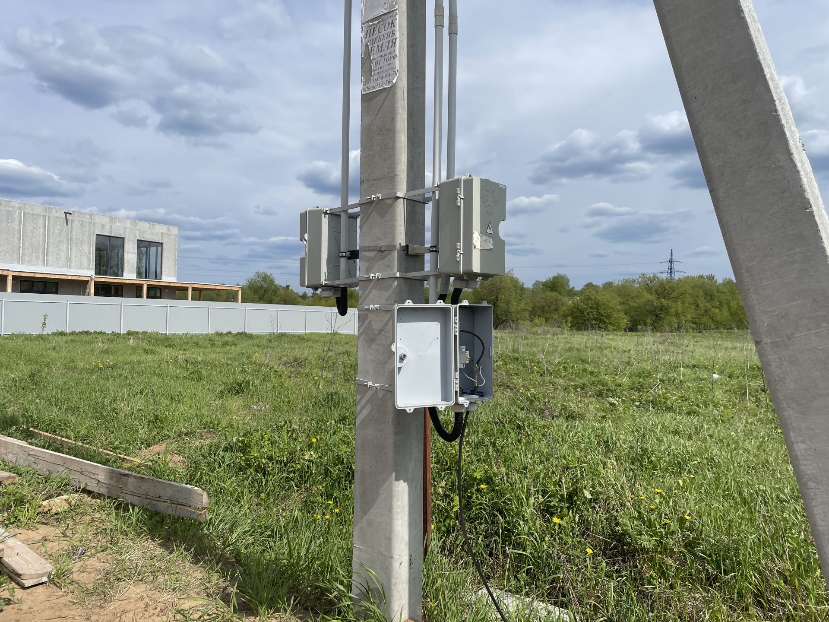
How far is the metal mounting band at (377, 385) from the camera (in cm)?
256.8
